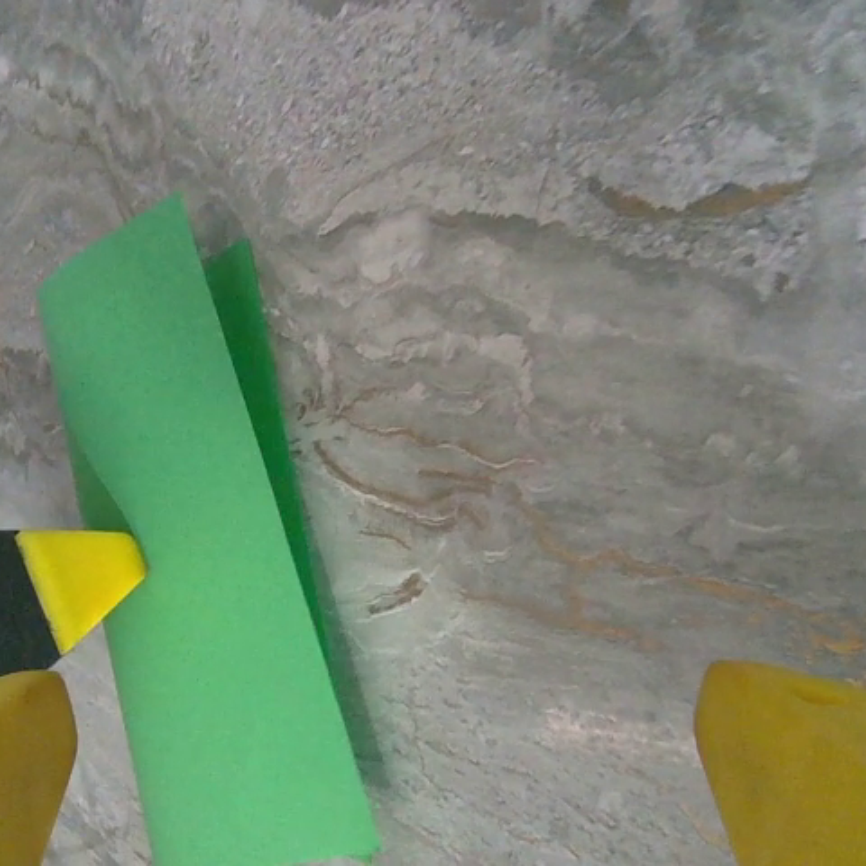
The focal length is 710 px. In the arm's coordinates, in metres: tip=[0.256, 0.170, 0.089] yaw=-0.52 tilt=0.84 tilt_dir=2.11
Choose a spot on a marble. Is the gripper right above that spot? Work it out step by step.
Marble: at (605, 260)
Going straight down, the gripper lands at: (631, 582)
Error right in the picture ≈ -0.005 m
Error up in the picture ≈ 0.066 m
Picture right, in the arm's axes = (cos(yaw), sin(yaw)) = (cos(-0.52), sin(-0.52)) = (0.868, -0.497)
Picture up, in the arm's axes = (-sin(yaw), cos(yaw)) = (0.497, 0.868)
Move = error right × picture right + error up × picture up = -0.005 × (0.868, -0.497) + 0.066 × (0.497, 0.868) = (0.028, 0.060) m
New position = tip + move = (0.256, 0.170) + (0.028, 0.060) = (0.284, 0.230) m
Length of the move = √(0.028² + 0.060²) = 0.066 m
Lined up (within 0.02 m)? 0.066 ≥ 0.02, so no
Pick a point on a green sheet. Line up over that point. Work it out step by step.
Green sheet: at (240, 749)
Going straight down, the gripper lands at: (631, 582)
Error right in the picture ≈ -0.110 m
Error up in the picture ≈ -0.066 m
Picture right, in the arm's axes = (cos(yaw), sin(yaw)) = (cos(-0.52), sin(-0.52)) = (0.868, -0.497)
Picture up, in the arm's axes = (-sin(yaw), cos(yaw)) = (0.497, 0.868)
Move = error right × picture right + error up × picture up = -0.110 × (0.868, -0.497) + (-0.066) × (0.497, 0.868) = (-0.128, -0.003) m
New position = tip + move = (0.256, 0.170) + (-0.128, -0.003) = (0.128, 0.167) m
Length of the move = √((-0.128)² + (-0.003)²) = 0.128 m
Lined up before moving (within 0.02 m)? 0.128 ≥ 0.02, so no
